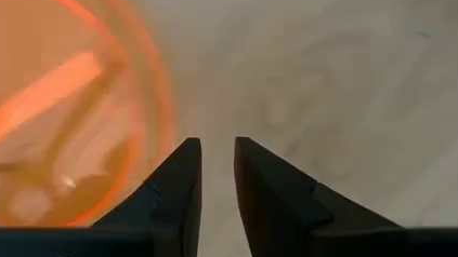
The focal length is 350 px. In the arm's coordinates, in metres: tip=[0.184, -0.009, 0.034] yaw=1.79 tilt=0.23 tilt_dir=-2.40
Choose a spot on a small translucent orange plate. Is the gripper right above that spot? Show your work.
Small translucent orange plate: at (18, 81)
Going straight down, the gripper lands at: (218, 121)
Gap right in the image ≈ -0.096 m
Gap up in the image ≈ 0.017 m
Image right, in the arm's axes = (cos(yaw), sin(yaw)) = (cos(1.79), sin(1.79)) = (-0.217, 0.976)
Image up, in the arm's axes = (-sin(yaw), cos(yaw)) = (-0.976, -0.217)
Move = gap right × image right + gap up × image up = -0.096 × (-0.217, 0.976) + 0.017 × (-0.976, -0.217) = (0.004, -0.097) m
Target = tip + move = (0.184, -0.009) + (0.004, -0.097) = (0.188, -0.106) m
Distance to move = √(0.004² + (-0.097)²) = 0.097 m
Lined up (within 0.02 m)? 0.097 ≥ 0.02, so no
